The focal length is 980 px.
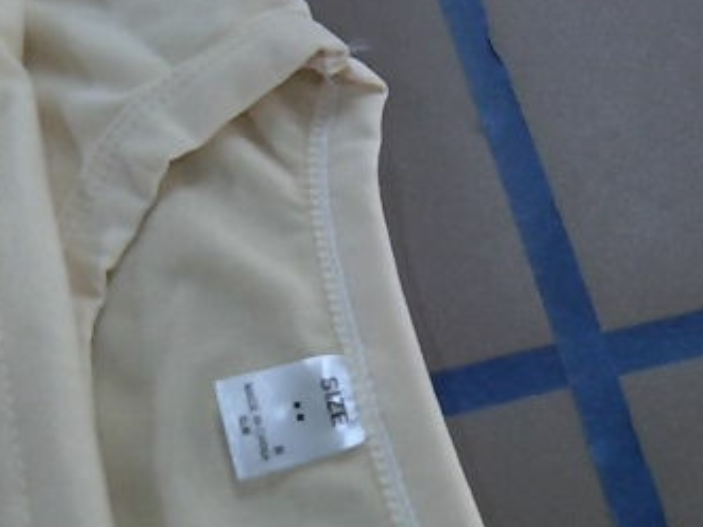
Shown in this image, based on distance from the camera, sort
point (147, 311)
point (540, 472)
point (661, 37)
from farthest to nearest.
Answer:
1. point (661, 37)
2. point (147, 311)
3. point (540, 472)

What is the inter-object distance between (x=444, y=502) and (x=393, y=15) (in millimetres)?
125

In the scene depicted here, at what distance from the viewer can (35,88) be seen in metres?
0.238

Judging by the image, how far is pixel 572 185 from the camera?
0.216 meters

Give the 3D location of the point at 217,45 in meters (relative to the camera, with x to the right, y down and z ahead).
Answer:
(-0.031, -0.050, 0.237)

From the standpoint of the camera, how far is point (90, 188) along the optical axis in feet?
0.725

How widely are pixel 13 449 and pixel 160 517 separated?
2.9cm

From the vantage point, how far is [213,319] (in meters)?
0.204

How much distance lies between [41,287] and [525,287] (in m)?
0.098

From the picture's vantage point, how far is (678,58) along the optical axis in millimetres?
230

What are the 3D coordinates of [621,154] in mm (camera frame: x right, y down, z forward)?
(60, -25, 218)

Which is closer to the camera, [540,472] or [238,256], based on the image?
[540,472]

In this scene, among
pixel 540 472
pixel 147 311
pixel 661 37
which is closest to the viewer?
pixel 540 472

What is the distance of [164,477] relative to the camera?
0.623 ft

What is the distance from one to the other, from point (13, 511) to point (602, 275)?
123 mm

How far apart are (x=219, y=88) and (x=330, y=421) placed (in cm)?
8.2

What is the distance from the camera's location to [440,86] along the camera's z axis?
0.234 metres

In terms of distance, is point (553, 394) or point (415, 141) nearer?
point (553, 394)

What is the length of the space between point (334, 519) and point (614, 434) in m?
0.056

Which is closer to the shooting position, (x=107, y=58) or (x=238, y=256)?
(x=238, y=256)

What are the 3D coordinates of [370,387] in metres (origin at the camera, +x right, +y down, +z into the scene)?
(0.004, 0.024, 0.191)

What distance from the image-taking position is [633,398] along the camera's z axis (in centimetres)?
18.9

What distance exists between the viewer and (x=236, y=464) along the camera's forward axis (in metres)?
0.187
